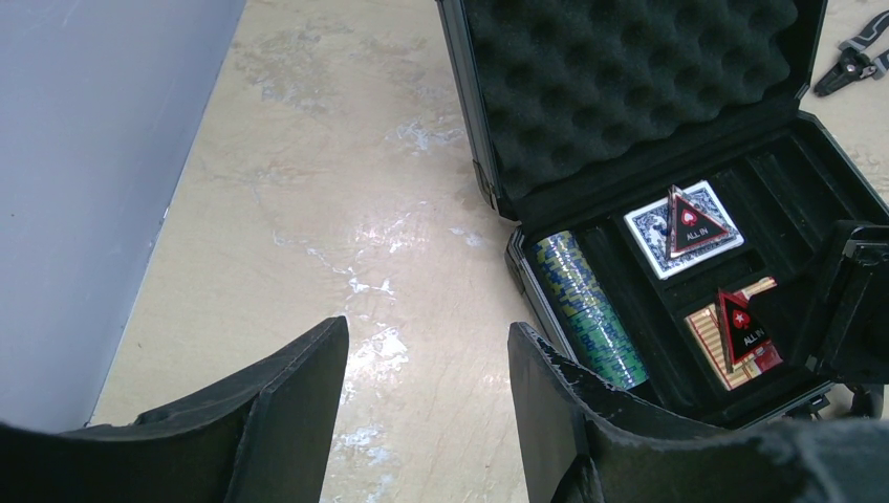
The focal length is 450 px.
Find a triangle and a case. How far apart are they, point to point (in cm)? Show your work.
Triangle: pixel (742, 332), depth: about 37.1 cm
Case: pixel (631, 96), depth: about 37.3 cm
Offset in the image plane: about 21.6 cm
Depth offset = 37.3 - 37.1 = 0.2 cm
Total distance = sqrt(offset in the image plane^2 + depth offset^2) = sqrt(21.6^2 + 0.2^2) = 21.6 cm
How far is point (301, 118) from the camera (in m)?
0.46
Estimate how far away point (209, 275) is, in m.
0.41
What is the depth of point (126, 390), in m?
0.38
